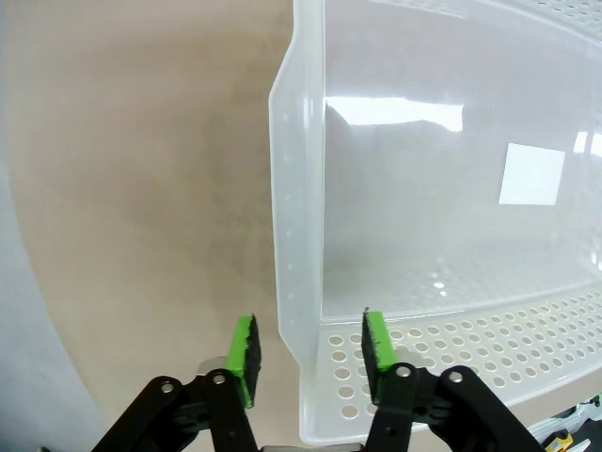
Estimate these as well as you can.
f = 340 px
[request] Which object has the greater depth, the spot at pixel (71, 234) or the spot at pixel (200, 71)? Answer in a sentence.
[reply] It would be the spot at pixel (71, 234).
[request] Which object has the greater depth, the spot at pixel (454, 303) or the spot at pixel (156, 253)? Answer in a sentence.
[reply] It would be the spot at pixel (454, 303).
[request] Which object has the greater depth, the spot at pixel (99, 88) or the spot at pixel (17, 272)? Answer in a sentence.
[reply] It would be the spot at pixel (17, 272).
